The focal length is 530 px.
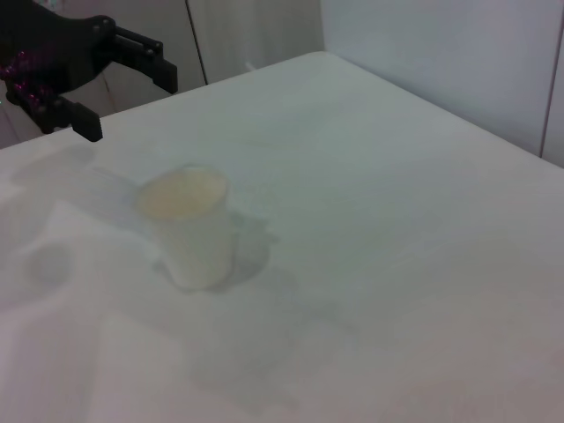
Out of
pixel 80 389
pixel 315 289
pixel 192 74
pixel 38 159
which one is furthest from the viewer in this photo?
pixel 192 74

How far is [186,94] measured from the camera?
777 mm

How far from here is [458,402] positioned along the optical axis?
33.9 centimetres

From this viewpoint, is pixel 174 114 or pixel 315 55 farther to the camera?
pixel 315 55

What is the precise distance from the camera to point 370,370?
36.4 cm

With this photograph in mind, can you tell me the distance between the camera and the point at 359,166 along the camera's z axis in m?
0.573

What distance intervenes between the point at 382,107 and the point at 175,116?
0.896ft

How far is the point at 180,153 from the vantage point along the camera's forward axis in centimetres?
63.6

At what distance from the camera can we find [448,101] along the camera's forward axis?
0.664m

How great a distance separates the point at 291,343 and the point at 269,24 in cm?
139.5

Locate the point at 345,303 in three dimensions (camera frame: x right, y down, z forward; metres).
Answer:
(0.045, 0.070, 0.415)

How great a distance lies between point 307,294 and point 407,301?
77 millimetres

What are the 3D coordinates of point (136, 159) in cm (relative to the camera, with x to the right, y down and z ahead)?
(-18.0, -6.3, 63.5)

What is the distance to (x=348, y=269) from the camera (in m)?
0.446

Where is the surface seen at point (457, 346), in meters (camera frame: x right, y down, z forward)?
(0.118, 0.093, 0.373)

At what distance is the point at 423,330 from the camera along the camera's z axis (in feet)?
1.270

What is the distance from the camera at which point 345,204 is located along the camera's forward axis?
1.705 feet

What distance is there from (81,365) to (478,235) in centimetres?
33.6

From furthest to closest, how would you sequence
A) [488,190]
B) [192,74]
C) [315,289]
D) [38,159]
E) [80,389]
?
1. [192,74]
2. [38,159]
3. [488,190]
4. [315,289]
5. [80,389]

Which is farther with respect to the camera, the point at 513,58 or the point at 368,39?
the point at 368,39

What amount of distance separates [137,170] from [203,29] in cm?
166.5

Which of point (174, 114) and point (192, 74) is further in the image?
point (192, 74)

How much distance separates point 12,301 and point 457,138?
0.471 metres
